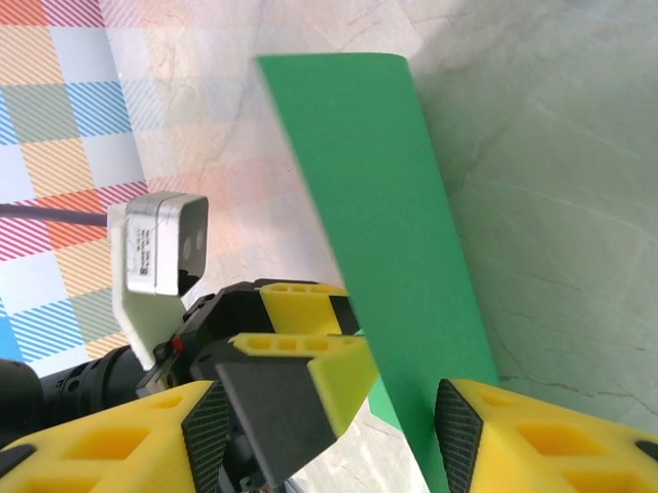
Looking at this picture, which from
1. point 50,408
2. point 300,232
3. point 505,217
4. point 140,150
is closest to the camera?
point 505,217

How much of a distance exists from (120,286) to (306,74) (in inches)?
4.76

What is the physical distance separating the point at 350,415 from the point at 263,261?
20.7 centimetres

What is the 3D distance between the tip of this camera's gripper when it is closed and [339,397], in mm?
69

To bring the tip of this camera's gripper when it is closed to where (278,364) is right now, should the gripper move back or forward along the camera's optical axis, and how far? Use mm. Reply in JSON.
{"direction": "forward", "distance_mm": 58}

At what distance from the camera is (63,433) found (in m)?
0.066

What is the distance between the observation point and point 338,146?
10.2 cm

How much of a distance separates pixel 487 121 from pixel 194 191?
0.383m

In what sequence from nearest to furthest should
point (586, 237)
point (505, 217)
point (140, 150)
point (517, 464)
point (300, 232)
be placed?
point (517, 464)
point (586, 237)
point (505, 217)
point (300, 232)
point (140, 150)

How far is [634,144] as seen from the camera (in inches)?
4.30

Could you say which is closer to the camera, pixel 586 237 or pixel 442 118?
pixel 586 237

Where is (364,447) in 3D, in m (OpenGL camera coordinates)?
(0.029, -0.142, -0.286)

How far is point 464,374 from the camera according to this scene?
0.132 m

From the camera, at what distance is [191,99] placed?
0.392 m

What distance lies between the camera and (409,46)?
0.162 meters

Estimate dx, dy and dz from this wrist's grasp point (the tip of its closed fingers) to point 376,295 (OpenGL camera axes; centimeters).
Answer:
(1.2, 2.3, -1.0)

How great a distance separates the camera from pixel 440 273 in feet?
0.429

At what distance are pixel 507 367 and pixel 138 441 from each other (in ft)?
0.470

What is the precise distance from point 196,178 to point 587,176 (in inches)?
15.65

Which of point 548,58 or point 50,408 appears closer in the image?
point 548,58

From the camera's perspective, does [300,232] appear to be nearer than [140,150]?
Yes

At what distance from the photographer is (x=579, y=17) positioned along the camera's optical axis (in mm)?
112

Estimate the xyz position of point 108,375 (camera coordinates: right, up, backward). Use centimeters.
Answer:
(-10.6, -6.3, -19.7)

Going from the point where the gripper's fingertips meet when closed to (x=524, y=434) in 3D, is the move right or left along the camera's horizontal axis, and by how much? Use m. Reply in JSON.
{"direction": "right", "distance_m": 0.033}

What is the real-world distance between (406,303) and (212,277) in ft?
1.387

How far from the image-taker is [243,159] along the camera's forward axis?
328 mm

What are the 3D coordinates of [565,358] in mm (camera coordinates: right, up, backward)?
(86, -40, -142)
